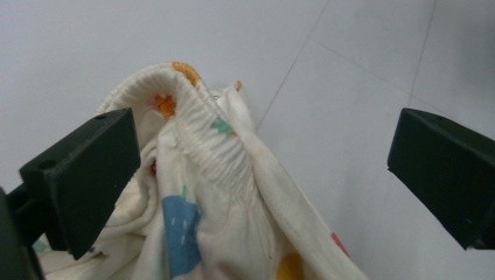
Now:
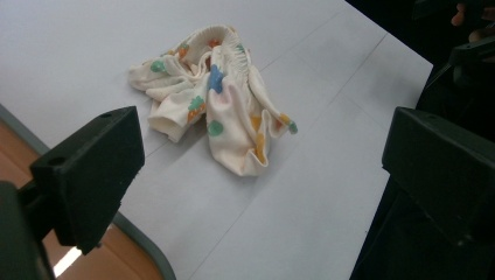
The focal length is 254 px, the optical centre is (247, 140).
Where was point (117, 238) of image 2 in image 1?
out of view
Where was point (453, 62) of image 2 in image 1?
moved
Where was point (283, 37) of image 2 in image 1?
[291, 17]
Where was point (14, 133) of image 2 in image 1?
out of view
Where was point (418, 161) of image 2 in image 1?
on the gripper
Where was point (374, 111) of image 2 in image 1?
[474, 114]
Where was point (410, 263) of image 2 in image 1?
out of view
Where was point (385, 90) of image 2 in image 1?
[480, 61]
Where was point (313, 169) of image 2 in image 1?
out of view
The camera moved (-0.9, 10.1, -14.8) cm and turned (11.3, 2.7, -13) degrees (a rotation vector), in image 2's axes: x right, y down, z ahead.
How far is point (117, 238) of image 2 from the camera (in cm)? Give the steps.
In image 1: out of view, so can't triangulate
Depth: about 17.5 cm
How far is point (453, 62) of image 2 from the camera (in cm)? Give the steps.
In image 1: it moved, so can't triangulate
Depth: about 26.9 cm
